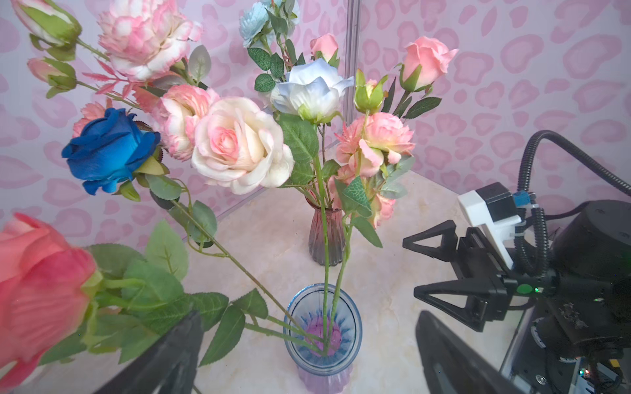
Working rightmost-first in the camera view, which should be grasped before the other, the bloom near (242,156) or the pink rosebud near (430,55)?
the pink rosebud

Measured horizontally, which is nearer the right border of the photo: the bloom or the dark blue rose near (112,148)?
the bloom

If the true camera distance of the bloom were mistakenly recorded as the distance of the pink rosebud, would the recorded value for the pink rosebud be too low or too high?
too low

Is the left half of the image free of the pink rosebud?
yes

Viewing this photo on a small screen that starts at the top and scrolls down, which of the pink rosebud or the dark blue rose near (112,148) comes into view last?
the dark blue rose

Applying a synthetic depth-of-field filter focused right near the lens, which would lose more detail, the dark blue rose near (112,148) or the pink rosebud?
the pink rosebud

